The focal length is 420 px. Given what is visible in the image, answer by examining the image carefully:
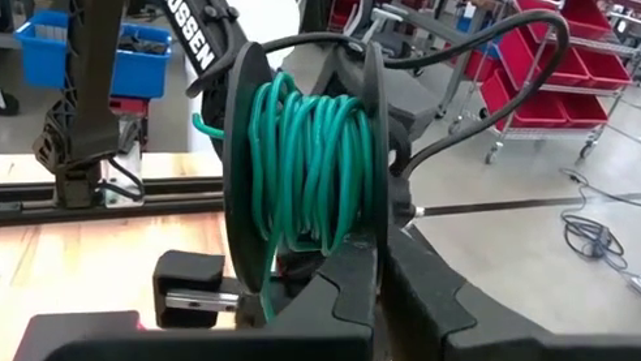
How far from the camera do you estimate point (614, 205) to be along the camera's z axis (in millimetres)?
2800

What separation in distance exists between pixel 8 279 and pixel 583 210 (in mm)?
2980

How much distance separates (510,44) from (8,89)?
121.04 inches

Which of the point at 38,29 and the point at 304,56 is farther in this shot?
the point at 304,56

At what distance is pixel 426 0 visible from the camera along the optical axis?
3.76m

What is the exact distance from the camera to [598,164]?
339.8cm

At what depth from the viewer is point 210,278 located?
0.798ft

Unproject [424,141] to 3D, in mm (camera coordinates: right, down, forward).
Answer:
(755, -285, 3030)

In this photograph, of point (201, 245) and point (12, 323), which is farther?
point (201, 245)

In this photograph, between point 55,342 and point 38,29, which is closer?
point 55,342

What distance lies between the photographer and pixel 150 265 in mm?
563

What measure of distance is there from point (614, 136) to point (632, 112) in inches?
36.21

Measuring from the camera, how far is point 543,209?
8.401 ft

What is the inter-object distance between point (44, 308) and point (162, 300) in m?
0.32

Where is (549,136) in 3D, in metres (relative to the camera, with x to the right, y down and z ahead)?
(1.732, -0.335, 3.097)

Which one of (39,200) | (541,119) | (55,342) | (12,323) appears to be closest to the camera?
(55,342)

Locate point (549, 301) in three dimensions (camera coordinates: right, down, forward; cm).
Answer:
(101.8, 53.9, 183.6)

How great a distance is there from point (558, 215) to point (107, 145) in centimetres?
264.0

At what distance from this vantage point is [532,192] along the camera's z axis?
2721 mm

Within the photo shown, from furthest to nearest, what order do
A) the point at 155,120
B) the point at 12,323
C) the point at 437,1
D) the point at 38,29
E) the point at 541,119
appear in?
1. the point at 437,1
2. the point at 541,119
3. the point at 155,120
4. the point at 38,29
5. the point at 12,323

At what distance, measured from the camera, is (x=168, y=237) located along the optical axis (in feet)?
2.01

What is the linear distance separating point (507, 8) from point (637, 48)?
44.99 inches

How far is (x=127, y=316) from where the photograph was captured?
16.95 inches
